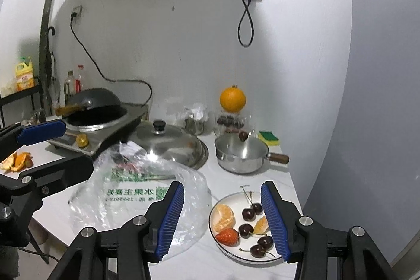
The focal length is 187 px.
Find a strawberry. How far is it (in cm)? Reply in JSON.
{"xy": [227, 236], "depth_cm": 29.4}
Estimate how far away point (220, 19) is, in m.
0.67
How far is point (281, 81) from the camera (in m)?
0.74
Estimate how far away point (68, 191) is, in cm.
34.5
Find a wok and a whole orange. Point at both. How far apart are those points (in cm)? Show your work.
Wok: pixel (97, 98), depth ≈ 62.2 cm
Whole orange: pixel (232, 99), depth ≈ 63.4 cm
Difference across the image ≈ 54.4 cm
Depth difference = 63.4 - 62.2 = 1.2 cm
Straight-line distance = √(difference across the image² + depth difference²) = √(54.4² + 1.2²) = 54.4 cm
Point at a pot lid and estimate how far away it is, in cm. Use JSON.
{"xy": [168, 144], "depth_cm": 54.3}
